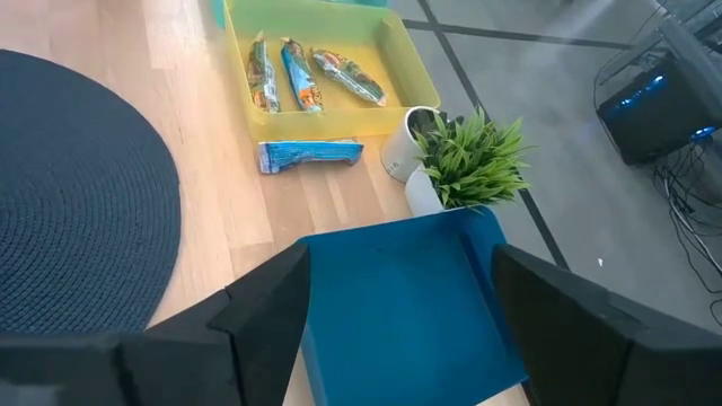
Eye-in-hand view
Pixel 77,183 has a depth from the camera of 34.1 cm.
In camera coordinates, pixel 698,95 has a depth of 211.0 cm.
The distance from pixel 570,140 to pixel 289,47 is 231.5 cm.
